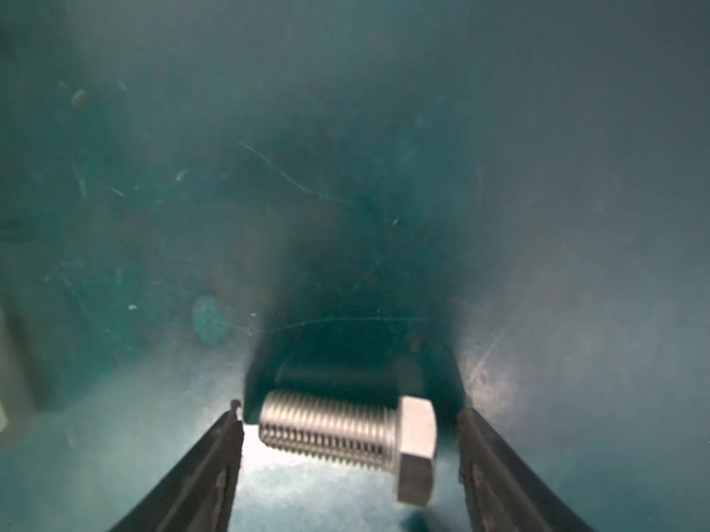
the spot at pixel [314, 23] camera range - 83 mm
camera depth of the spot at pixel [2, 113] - 89 mm
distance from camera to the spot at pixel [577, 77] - 83 mm
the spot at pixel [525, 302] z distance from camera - 94 mm
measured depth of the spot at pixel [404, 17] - 82 mm
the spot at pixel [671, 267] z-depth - 91 mm
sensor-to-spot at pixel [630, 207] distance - 89 mm
